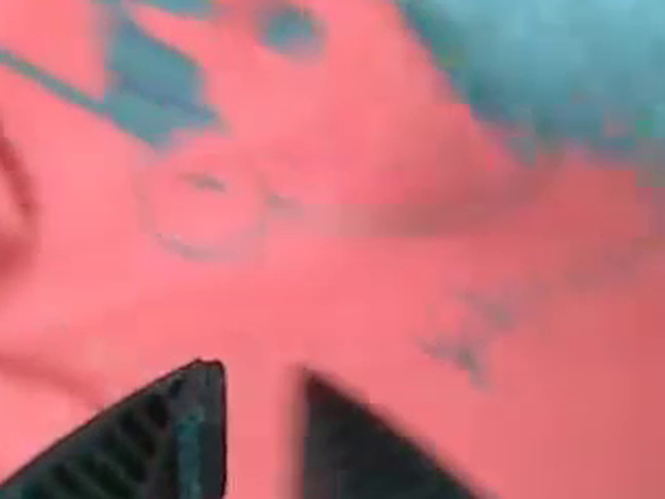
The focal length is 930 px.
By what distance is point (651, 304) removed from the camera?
0.640 feet

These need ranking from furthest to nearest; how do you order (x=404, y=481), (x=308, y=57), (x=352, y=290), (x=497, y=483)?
1. (x=497, y=483)
2. (x=352, y=290)
3. (x=308, y=57)
4. (x=404, y=481)

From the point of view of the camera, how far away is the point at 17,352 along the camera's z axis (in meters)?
0.195

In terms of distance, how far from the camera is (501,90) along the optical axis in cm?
17.5

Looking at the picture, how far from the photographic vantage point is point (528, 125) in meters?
0.178

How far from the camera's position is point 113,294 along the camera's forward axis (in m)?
0.190

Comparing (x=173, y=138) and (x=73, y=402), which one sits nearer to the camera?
(x=173, y=138)

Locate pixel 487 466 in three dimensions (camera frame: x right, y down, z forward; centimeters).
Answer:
(3.5, 4.9, 21.2)

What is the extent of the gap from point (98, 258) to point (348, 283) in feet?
0.166

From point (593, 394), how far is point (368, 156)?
73 mm

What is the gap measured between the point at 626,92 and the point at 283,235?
0.070 metres

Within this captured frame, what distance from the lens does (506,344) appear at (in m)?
0.198

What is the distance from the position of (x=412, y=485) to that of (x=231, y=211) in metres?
0.088

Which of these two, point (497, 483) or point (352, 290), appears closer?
point (352, 290)

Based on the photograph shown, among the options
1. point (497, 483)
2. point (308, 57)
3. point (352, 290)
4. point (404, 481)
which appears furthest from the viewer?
point (497, 483)

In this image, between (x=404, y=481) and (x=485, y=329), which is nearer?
(x=404, y=481)

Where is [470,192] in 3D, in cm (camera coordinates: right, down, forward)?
(2.7, -1.1, 18.3)

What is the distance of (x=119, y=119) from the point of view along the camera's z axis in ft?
0.571

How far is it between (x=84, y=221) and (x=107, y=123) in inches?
0.83

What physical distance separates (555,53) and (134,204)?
0.085 m

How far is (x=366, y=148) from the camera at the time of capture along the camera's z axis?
17.8 centimetres

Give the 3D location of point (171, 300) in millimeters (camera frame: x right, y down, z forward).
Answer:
(-33, 10, 191)

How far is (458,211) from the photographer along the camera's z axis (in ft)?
0.606
